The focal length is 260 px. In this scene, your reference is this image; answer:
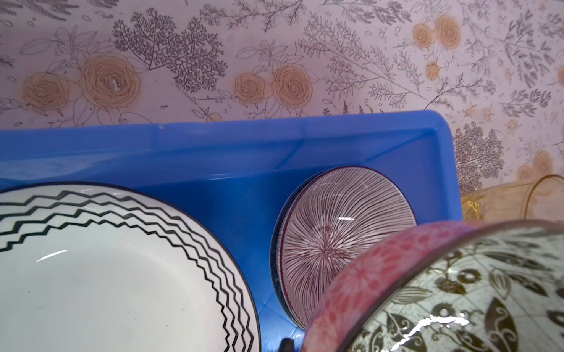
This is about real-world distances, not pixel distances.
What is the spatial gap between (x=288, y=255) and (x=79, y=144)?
11.9cm

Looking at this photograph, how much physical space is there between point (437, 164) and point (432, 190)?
0.71 inches

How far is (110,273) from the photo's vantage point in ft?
0.591

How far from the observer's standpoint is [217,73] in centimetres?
24.2

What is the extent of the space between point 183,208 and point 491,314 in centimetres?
20.6

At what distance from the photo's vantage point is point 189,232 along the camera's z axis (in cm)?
17.2

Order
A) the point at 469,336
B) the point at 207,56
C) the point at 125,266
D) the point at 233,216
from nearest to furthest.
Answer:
the point at 469,336, the point at 125,266, the point at 233,216, the point at 207,56

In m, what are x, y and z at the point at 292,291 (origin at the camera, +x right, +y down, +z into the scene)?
(0.007, 0.072, 0.162)

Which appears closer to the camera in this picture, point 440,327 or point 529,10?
point 440,327

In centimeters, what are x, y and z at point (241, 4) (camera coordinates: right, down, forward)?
(-3.5, -14.4, 25.6)

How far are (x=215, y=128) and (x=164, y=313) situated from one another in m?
0.135

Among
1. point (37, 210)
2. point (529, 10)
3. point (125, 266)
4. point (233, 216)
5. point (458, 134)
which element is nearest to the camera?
point (37, 210)

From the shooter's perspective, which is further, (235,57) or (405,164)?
(235,57)

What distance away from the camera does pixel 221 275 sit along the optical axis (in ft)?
0.583

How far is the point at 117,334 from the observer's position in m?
0.177

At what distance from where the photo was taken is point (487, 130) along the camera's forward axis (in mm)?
312

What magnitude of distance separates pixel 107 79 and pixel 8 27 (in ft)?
0.214

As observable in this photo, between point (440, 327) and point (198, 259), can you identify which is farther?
point (198, 259)

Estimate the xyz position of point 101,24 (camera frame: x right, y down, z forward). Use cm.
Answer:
(-13.8, -10.8, 22.6)

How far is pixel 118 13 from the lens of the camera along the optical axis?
0.757 feet

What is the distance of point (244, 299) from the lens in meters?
0.170

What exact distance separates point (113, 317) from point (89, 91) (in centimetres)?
15.8

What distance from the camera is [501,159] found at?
0.312 metres
